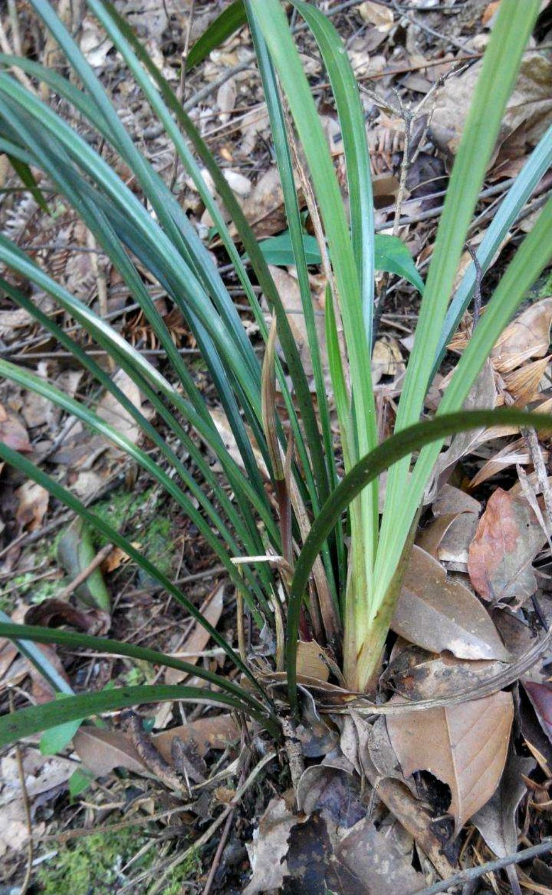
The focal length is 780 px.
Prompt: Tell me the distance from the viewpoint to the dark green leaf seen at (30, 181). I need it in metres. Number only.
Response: 0.435

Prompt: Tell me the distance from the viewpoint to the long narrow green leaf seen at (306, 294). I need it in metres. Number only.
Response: 0.353

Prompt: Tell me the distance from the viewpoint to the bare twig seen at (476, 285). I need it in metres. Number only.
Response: 0.350

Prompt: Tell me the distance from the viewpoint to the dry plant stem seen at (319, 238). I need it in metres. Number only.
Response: 0.357

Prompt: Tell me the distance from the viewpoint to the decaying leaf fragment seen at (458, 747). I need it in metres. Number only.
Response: 0.345

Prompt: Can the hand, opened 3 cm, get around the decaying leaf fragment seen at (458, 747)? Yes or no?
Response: No

